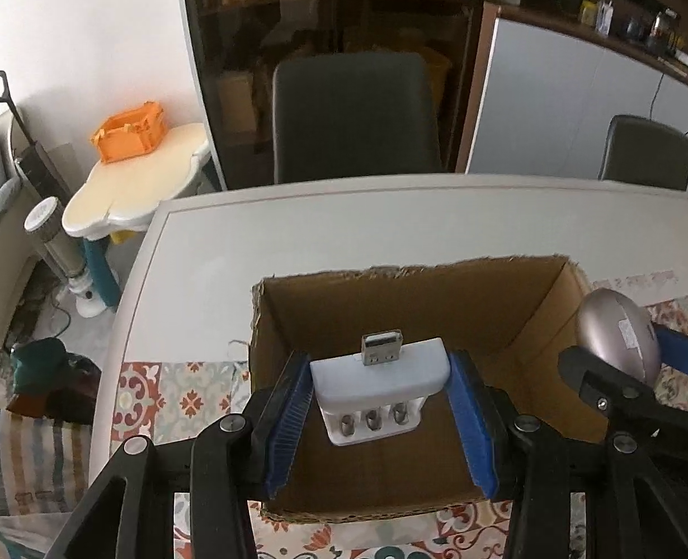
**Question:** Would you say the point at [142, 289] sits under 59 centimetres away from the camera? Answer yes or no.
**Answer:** yes

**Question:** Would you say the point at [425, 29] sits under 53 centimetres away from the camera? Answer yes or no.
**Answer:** no

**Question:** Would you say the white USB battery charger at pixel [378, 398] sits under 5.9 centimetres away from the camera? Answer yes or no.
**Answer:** no

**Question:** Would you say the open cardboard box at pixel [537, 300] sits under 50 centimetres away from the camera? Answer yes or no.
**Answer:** yes

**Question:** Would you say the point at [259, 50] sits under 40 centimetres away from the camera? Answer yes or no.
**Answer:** no

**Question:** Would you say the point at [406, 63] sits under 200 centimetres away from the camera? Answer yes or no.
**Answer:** yes

